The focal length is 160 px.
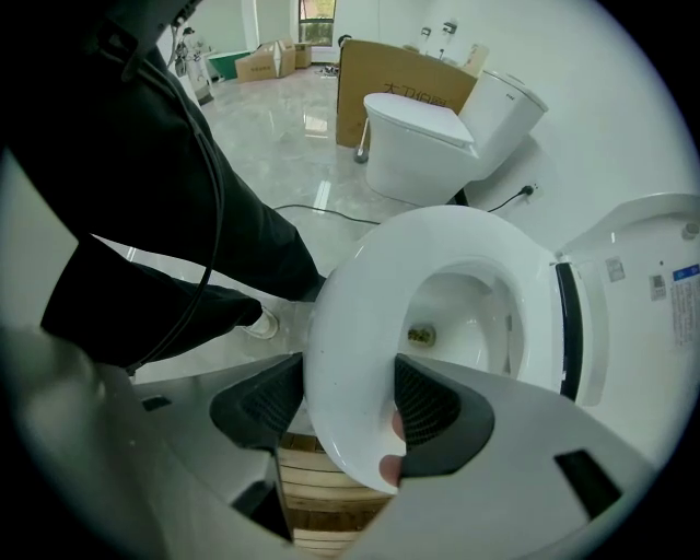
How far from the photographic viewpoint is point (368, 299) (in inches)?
3.61

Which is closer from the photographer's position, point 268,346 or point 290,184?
point 268,346

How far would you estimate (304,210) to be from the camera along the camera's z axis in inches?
28.49

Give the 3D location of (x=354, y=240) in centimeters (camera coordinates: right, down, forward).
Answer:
(2.7, -15.4, 70.9)

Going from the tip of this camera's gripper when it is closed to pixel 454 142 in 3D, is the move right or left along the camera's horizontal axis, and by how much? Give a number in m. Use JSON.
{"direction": "right", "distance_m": 0.387}

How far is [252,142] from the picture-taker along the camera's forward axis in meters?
0.85

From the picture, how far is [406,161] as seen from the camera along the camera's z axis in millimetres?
575

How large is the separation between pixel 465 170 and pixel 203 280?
864 millimetres

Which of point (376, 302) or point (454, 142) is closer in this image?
point (376, 302)

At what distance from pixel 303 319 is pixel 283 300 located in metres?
0.11

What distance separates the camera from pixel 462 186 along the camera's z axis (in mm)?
618

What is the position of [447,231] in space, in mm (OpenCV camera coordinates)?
(63, -28, 94)

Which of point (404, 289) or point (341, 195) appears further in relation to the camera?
point (341, 195)

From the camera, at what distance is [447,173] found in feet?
1.88

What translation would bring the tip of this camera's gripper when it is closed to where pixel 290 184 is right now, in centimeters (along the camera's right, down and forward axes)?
(-29.4, -52.3, 65.7)

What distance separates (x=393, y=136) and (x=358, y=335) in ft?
2.25

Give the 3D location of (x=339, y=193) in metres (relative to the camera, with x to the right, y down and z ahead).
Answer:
(-0.046, -0.415, 0.780)

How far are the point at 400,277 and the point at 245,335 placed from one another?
653mm

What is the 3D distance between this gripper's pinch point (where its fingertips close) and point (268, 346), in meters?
0.56

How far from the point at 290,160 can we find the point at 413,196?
0.73 meters

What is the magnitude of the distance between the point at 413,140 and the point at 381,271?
648 mm

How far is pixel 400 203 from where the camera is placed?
81.1cm

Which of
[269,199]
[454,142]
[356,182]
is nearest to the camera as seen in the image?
[454,142]

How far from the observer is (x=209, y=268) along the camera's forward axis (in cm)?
15.0

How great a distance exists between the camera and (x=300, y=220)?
0.71 meters

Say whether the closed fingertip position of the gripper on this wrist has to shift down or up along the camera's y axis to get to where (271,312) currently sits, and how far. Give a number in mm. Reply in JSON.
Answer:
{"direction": "down", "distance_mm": 86}

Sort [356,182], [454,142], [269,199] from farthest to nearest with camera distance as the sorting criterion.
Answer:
[356,182]
[269,199]
[454,142]
